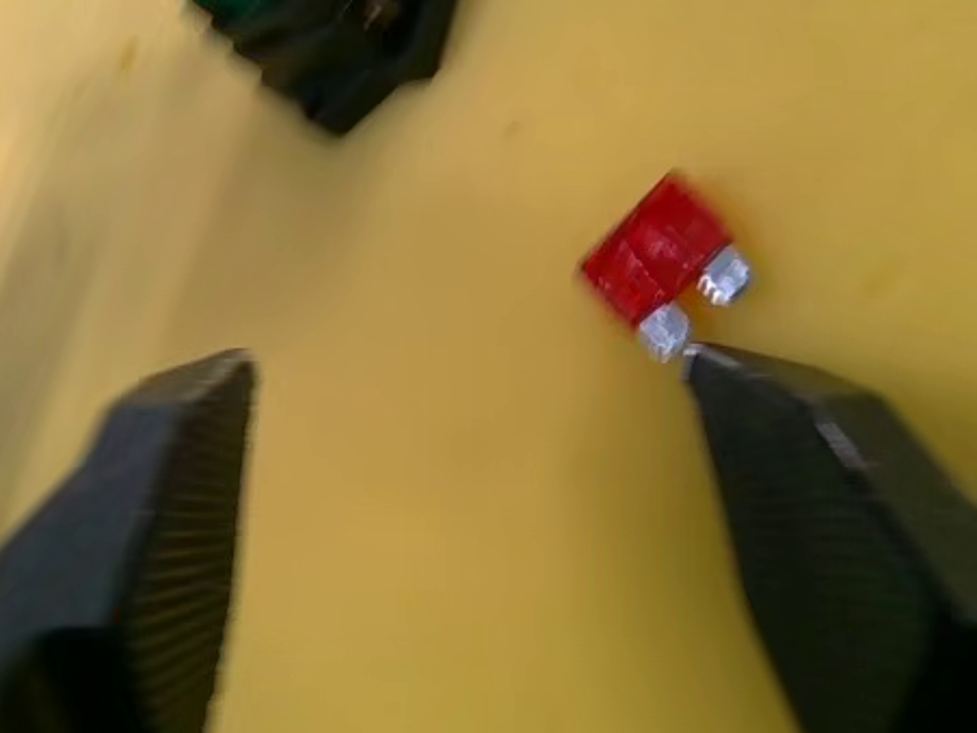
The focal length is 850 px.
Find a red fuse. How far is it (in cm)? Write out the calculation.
Position in the image: (673, 245)
Edges: (618, 314), (720, 220)
Span in the image = sqrt((720 - 618)^2 + (314 - 220)^2) = 139 px
Actual span: about 1.7 cm
Distance = focal length * actual span / span in the image = 850 * 1.7 / 139 = 10.4 cm
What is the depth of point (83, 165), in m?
0.271
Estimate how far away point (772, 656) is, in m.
0.077
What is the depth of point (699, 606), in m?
0.086
